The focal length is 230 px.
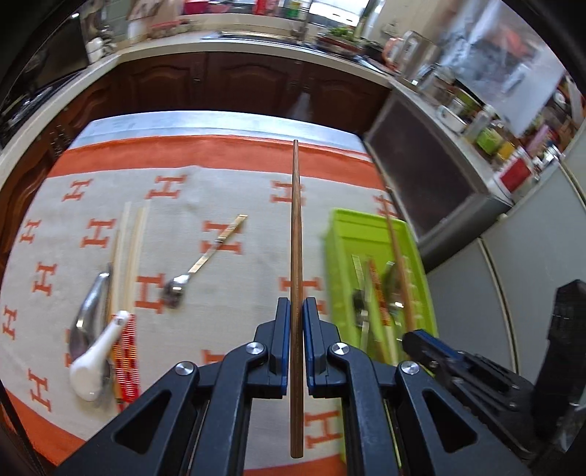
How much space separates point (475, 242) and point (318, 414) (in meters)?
0.579

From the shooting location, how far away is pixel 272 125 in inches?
16.15

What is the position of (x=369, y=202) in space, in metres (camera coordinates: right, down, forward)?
(0.129, -0.077, 0.355)

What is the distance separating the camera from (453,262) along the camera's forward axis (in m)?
0.537

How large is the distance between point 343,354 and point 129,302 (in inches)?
8.59

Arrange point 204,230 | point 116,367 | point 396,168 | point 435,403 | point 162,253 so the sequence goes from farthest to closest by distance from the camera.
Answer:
point 396,168
point 204,230
point 162,253
point 116,367
point 435,403

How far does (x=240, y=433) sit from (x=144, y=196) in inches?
11.97

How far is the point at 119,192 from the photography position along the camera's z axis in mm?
245

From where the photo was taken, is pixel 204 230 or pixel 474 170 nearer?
pixel 204 230

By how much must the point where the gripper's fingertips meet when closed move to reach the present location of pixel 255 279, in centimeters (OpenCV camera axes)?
(-3.9, -0.2, 11.0)

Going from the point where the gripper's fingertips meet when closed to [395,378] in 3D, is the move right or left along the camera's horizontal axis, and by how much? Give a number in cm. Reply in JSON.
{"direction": "right", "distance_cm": 3.7}

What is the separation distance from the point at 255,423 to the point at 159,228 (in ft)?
0.781

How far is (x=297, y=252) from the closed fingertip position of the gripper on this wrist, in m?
0.041

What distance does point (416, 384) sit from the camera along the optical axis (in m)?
0.054

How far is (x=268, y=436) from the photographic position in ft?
0.521

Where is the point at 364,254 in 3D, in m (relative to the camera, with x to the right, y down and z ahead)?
(0.097, 0.008, 0.293)

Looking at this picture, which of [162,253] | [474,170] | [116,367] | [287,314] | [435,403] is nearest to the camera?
[435,403]

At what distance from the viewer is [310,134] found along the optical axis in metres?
0.427

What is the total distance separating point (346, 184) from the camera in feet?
1.188

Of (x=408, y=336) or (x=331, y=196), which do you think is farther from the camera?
(x=331, y=196)

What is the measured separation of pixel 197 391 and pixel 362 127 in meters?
1.113

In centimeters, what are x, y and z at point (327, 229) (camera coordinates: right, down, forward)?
(4.8, -2.6, 30.1)

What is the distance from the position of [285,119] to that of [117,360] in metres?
0.509

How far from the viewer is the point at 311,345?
0.083 metres

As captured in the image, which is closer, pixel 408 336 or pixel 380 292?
pixel 408 336

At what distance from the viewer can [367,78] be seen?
2.201ft

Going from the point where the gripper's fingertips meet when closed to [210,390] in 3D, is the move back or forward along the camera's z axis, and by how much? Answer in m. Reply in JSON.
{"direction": "back", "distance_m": 0.067}
